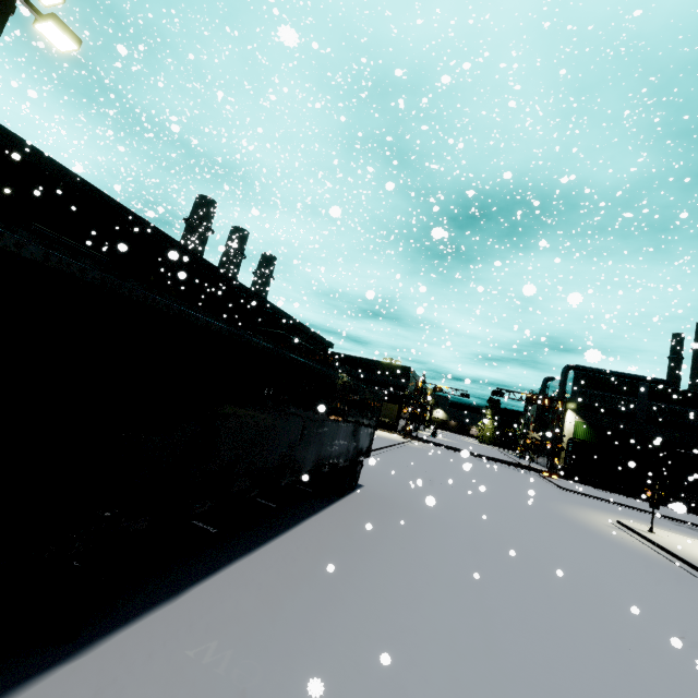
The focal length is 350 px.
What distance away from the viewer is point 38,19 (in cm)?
787

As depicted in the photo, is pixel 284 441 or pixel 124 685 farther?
pixel 284 441

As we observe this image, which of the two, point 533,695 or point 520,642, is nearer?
point 533,695

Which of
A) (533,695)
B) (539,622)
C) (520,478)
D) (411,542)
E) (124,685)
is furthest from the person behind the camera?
(520,478)

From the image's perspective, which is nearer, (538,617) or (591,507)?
(538,617)

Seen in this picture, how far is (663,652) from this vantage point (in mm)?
6883

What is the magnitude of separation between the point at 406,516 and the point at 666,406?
2121 inches

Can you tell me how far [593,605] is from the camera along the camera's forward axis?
8320 millimetres

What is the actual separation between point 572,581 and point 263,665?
924 centimetres

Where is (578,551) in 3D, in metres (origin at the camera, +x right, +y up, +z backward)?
(8.40, -7.40, -12.77)

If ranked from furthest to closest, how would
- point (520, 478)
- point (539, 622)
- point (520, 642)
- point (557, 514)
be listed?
point (520, 478), point (557, 514), point (539, 622), point (520, 642)

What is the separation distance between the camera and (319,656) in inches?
180

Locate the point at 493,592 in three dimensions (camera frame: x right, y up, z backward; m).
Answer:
(3.19, -5.38, -7.70)

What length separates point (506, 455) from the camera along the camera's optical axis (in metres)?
71.0

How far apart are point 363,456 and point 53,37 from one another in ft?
49.4

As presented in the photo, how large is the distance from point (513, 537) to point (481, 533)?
1.52 metres

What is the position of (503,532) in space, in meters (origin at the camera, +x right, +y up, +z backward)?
(5.66, -6.74, -12.80)

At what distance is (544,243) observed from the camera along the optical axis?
6.25 m

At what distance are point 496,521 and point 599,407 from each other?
45.6 m

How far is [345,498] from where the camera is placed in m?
12.2

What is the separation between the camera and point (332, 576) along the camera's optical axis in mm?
6723

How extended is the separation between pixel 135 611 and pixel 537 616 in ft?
24.2

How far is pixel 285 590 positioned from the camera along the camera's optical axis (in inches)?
231
